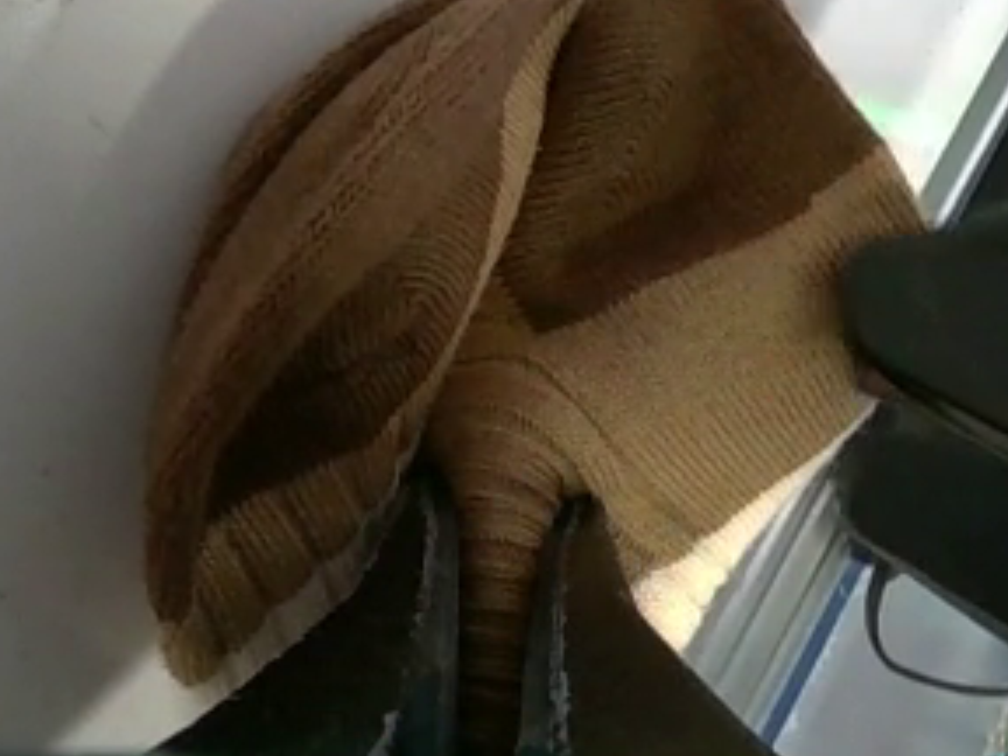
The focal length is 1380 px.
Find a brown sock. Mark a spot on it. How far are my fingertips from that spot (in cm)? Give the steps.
Where the fingertips would meet: pixel (517, 518), depth ≈ 14.9 cm
Brown sock: pixel (372, 190), depth ≈ 12.0 cm
Forward = object depth - fingertip depth = 12.0 - 14.9 = -2.9 cm
Right of the fingertips ≈ -1.2 cm
Down from the fingertips ≈ -3.2 cm
Total distance = √(forward² + right² + down²) = √((-2.9)² + (-1.2)² + (-3.2)²) = 4.5 cm
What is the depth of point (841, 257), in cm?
14.1
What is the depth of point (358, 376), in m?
0.128
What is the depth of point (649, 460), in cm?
14.1
